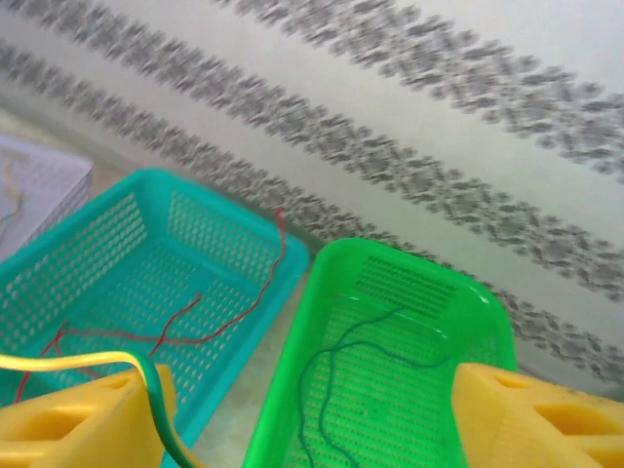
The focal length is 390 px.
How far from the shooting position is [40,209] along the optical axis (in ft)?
1.81

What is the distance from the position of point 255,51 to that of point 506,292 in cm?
45.2

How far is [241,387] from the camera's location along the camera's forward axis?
46.0 centimetres

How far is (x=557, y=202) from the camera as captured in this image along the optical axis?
41.8 centimetres

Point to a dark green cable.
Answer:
(330, 385)

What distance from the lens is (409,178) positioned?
47.8 centimetres

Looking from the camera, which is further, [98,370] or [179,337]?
[179,337]

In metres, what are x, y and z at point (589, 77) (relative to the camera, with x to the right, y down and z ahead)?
(0.248, -0.144, 0.339)

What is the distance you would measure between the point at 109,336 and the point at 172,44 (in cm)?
38.0

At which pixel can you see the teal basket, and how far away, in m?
[58,264], 0.429 m

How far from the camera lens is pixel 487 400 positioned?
3.04 inches

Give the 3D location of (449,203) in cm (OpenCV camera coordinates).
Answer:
(17.1, -4.3, 47.5)

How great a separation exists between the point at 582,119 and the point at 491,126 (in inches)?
3.11

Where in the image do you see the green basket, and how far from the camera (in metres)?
(331,274), 0.523 metres

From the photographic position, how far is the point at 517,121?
0.39 meters

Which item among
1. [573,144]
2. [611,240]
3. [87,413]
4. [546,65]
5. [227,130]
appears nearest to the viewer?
[87,413]

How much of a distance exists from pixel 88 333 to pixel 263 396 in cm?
22.3

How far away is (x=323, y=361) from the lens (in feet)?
1.65

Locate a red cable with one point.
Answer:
(282, 244)

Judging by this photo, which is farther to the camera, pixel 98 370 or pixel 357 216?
pixel 357 216

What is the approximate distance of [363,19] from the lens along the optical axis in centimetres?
38.6
